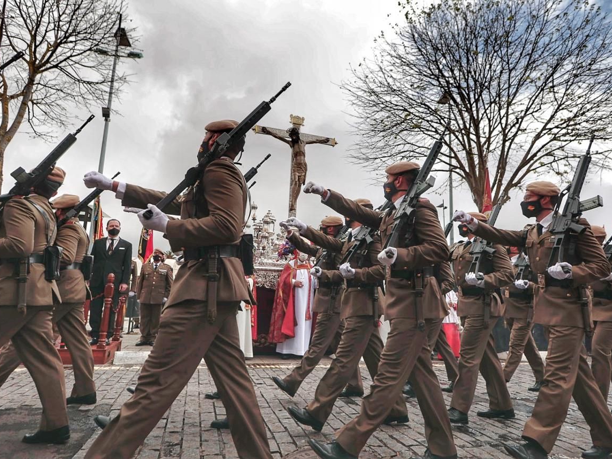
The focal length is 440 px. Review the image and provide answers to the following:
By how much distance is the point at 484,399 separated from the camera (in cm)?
574

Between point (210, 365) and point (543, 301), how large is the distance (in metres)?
2.93

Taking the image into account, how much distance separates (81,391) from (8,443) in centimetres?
119

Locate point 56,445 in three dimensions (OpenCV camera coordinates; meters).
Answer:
(-1.86, 1.62, 3.31)

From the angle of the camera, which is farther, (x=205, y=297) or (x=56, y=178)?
(x=56, y=178)

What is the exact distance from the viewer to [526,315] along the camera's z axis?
20.7ft

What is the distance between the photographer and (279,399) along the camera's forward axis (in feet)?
16.7

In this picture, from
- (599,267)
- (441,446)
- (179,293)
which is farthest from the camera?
(599,267)

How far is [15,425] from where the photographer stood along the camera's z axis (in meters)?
3.77

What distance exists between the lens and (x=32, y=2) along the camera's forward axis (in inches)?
440

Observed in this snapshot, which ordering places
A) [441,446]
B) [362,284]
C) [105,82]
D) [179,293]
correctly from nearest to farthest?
[179,293] → [441,446] → [362,284] → [105,82]

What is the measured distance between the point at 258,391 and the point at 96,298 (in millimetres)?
5190

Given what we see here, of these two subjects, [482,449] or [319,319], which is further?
[319,319]

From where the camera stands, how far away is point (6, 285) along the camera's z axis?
11.2ft

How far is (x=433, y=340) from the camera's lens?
359 centimetres

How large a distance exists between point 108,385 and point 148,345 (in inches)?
177

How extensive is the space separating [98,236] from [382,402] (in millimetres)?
11228

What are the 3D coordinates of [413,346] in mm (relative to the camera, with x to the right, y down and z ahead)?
(800, 876, 3267)

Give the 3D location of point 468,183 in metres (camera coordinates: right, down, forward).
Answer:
(5.54, -1.56, 14.88)

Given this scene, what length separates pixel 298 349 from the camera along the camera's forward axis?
339 inches

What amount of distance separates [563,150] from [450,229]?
8543mm

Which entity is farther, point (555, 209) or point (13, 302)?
point (555, 209)

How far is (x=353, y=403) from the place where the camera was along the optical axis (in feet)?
16.7
